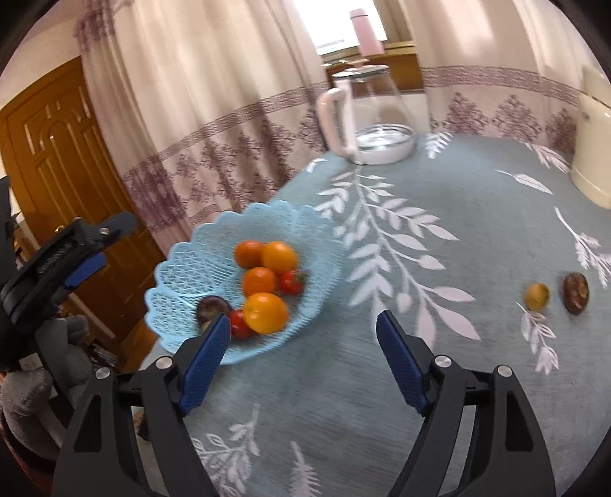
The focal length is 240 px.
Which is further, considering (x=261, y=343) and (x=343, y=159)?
(x=343, y=159)

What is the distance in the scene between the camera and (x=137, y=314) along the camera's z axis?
1451 mm

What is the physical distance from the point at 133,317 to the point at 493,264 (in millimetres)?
2023

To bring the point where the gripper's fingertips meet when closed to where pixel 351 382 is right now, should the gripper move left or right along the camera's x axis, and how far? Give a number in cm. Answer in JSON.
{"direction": "right", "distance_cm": 3.6}

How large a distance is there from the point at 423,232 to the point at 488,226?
8.8 centimetres

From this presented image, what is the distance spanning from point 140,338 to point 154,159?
4.015 feet

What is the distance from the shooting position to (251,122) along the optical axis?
663mm

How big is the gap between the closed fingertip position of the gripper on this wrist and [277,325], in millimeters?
73

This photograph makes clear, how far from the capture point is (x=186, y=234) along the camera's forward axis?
138.6 centimetres

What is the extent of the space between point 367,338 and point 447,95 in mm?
551

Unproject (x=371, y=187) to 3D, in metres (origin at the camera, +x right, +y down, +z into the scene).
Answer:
(0.107, -0.102, 0.352)

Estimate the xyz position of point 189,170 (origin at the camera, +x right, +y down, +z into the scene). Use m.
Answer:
(-0.592, -0.422, 1.066)

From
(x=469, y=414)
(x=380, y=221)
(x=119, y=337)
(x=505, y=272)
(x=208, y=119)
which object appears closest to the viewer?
(x=469, y=414)

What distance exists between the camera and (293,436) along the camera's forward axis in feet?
0.449

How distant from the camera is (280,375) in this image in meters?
0.180

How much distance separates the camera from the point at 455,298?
0.586 ft

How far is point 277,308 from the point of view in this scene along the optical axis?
195mm

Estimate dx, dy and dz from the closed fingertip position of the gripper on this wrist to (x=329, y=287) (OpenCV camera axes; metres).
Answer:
(0.019, -0.010, 0.047)

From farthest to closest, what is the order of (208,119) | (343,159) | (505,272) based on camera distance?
(208,119), (343,159), (505,272)

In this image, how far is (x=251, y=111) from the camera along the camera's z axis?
2.116 feet

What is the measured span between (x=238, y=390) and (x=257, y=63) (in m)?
0.753

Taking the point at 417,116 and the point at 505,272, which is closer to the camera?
the point at 505,272

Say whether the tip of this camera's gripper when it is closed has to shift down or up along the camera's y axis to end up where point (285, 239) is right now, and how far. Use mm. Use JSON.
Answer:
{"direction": "up", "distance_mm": 52}

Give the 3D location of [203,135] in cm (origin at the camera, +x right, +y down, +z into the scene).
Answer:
(-42.9, -49.8, 85.6)

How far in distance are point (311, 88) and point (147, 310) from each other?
72.79 inches

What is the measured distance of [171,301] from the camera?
234 millimetres

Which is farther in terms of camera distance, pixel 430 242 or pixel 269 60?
pixel 269 60
